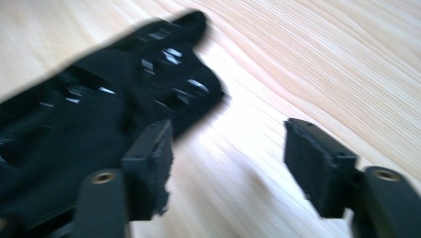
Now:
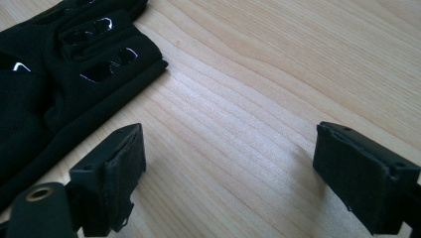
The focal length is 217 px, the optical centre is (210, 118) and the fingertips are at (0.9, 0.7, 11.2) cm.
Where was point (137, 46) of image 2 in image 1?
[202, 78]
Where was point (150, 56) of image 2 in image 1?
[212, 87]
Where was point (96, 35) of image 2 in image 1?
[169, 65]
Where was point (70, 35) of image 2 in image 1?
[148, 63]
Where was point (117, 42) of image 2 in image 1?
[186, 72]
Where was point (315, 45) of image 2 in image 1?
[355, 90]
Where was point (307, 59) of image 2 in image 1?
[347, 103]
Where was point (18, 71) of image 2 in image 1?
[106, 91]
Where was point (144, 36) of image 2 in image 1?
[208, 69]
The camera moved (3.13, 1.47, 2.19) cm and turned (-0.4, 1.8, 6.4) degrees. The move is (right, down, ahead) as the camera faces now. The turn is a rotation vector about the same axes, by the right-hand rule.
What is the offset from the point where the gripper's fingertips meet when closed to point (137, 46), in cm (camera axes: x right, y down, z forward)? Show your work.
Same point in image 1: (202, 78)
Lens distortion: small
Corrected for the turn = (202, 78) rotated by (0.4, -1.8, -6.4) degrees = (191, 78)
Disparity in x = 191 − 137 = 54 px
Pixels from centre = 191 − 210 = -19 px
Depth = (focal length × move right − pixels from centre × move ahead) / disparity = (217 × 3.13 − (-19) × 2.19) / 54 = (679.21 − (-41.61)) / 54 = 720.82 / 54 = 13.3 cm
Right of the camera = (x − centre x) × depth / focal length = (137 − 210) × 13.3 / 217 = -4.5 cm
Down from the camera = (y − centre y) × depth / focal length = (46 − 118) × 13.3 / 217 = -4.4 cm
Offset = (right, down, depth) − fingertips = (-4.5, -4.4, 13.3) − (0.9, 0.7, 11.2) = (-5.4, -5.1, 2.1) cm
Between the fingers? no
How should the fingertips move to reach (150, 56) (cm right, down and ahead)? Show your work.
Same point in image 1: (212, 87)
Lens distortion: small
Corrected for the turn = (212, 87) rotated by (0.4, -1.8, -6.4) degrees = (202, 86)
Disparity in x = 202 − 150 = 52 px
Pixels from centre = 202 − 210 = -8 px
Depth = (focal length × move right − pixels from centre × move ahead) / disparity = (217 × 3.13 − (-8) × 2.19) / 52 = (679.21 − (-17.52)) / 52 = 696.73 / 52 = 13.4 cm
Right of the camera = (x − centre x) × depth / focal length = (150 − 210) × 13.4 / 217 = -3.7 cm
Down from the camera = (y − centre y) × depth / focal length = (56 − 118) × 13.4 / 217 = -3.8 cm
Offset = (right, down, depth) − fingertips = (-3.7, -3.8, 13.4) − (0.9, 0.7, 11.2) = (-4.6, -4.5, 2.2) cm
Between the fingers? no
